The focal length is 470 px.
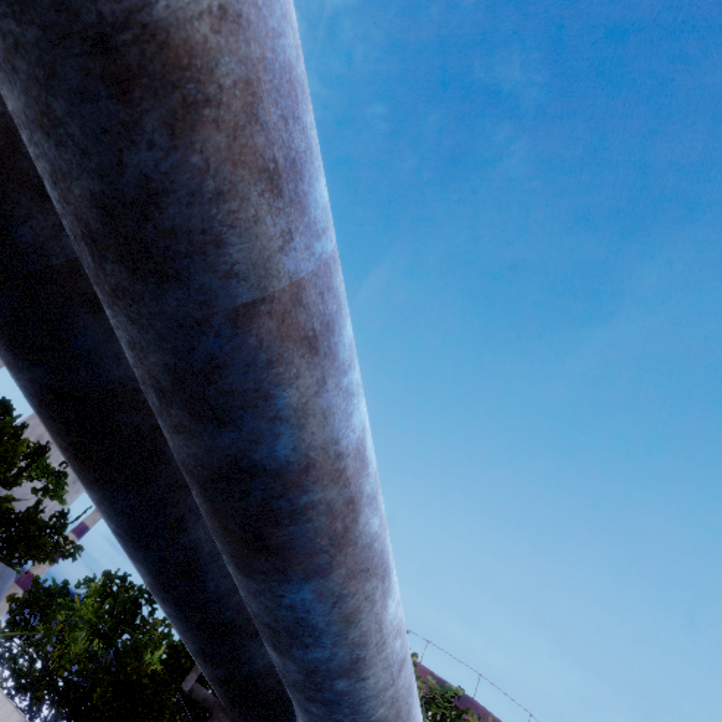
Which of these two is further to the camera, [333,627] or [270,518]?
[333,627]

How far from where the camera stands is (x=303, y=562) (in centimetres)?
137

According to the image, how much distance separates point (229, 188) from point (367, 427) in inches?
33.5

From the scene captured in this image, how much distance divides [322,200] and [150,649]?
20159 mm

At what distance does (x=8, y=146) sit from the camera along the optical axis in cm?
114

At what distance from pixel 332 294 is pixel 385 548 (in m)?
1.00

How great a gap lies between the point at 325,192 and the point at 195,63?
400 millimetres

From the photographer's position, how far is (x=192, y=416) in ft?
3.48

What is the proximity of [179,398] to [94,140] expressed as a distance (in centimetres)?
55

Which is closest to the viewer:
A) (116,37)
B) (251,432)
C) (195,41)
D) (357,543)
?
(116,37)

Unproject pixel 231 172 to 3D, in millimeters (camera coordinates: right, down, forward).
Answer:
(-230, -330, 784)

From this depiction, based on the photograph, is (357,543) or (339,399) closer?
(339,399)

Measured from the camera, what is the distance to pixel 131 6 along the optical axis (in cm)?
62

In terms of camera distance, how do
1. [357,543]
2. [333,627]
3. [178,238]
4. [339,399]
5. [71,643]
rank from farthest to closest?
[71,643], [333,627], [357,543], [339,399], [178,238]

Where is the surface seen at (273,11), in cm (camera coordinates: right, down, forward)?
(-15, -60, 76)

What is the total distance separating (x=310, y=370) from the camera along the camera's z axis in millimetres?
1081

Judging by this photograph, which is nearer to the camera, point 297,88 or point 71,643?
point 297,88

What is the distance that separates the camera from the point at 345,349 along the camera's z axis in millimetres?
1185

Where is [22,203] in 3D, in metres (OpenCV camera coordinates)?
(-0.95, -0.44, 1.21)

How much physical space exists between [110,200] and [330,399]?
2.14 feet

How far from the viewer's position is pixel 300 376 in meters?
1.07

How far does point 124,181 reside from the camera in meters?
0.75

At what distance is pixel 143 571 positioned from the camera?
2.15m
